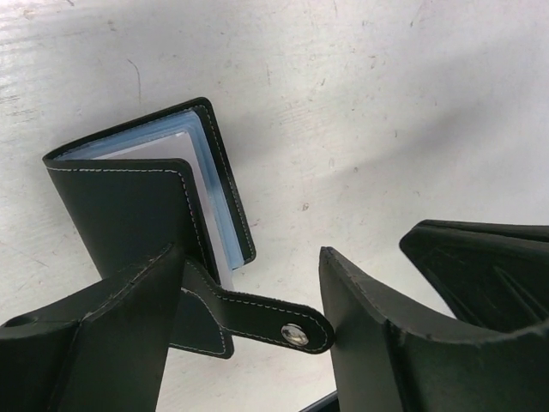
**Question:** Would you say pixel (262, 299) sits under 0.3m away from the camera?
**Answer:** yes

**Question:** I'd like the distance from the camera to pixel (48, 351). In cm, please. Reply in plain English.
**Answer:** Along the camera's viewing axis, pixel (48, 351) is 5.7cm out.

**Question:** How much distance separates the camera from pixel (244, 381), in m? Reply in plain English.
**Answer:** The depth of pixel (244, 381) is 0.278m.

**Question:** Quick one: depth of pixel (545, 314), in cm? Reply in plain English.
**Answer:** Measured from the camera, pixel (545, 314) is 13.0cm away.

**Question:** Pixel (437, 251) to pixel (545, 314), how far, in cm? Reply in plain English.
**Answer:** Between pixel (437, 251) and pixel (545, 314), the distance is 4.0cm.

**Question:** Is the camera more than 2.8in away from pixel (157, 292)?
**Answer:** yes

